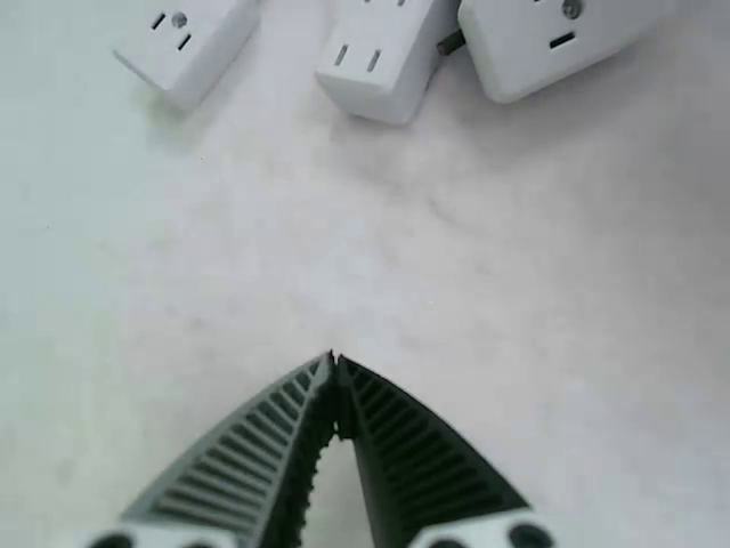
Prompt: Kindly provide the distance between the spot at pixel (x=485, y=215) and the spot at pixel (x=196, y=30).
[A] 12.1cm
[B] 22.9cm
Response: [A] 12.1cm

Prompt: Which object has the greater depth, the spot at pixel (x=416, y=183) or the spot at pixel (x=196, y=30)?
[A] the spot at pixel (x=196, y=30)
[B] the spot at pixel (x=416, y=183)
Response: [A] the spot at pixel (x=196, y=30)

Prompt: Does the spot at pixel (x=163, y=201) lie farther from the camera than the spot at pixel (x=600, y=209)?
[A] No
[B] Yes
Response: [B] Yes

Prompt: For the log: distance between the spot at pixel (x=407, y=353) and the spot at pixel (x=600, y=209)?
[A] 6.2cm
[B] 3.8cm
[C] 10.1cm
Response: [A] 6.2cm

